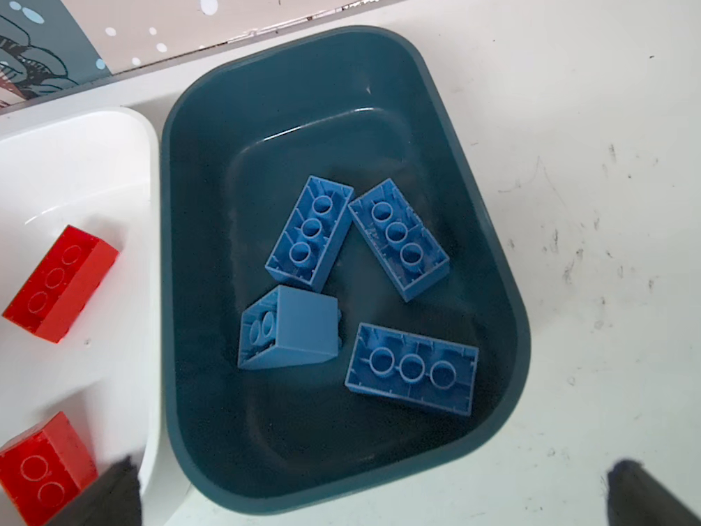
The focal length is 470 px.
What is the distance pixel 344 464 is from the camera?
0.254 m

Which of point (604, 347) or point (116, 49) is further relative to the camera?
point (116, 49)

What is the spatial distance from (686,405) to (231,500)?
220mm

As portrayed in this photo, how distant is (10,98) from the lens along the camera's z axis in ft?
1.497

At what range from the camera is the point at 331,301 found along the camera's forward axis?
0.273 metres

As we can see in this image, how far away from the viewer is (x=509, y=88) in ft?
1.079

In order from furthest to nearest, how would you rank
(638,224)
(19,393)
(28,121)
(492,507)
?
(28,121), (19,393), (638,224), (492,507)

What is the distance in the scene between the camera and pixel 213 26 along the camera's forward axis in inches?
16.65

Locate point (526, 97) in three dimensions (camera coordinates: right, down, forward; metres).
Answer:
(0.128, -0.113, 0.323)

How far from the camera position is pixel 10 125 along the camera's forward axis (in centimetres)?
41.6

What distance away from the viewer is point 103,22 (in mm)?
409

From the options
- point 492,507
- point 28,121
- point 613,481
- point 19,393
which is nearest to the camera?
point 613,481

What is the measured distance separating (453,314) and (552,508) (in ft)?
0.321

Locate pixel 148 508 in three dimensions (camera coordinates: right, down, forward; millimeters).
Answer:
(-87, 99, 221)

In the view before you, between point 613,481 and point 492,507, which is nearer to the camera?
point 613,481

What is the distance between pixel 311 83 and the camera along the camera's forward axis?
0.316m

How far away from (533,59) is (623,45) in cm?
6.5

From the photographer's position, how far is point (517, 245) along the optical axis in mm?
283

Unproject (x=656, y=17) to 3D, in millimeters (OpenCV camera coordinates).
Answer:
(232, -174, 327)

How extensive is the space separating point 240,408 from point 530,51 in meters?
0.306

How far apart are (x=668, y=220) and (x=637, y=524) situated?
242 mm

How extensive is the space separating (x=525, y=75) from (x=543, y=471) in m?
0.246

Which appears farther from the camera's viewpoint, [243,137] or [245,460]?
[243,137]
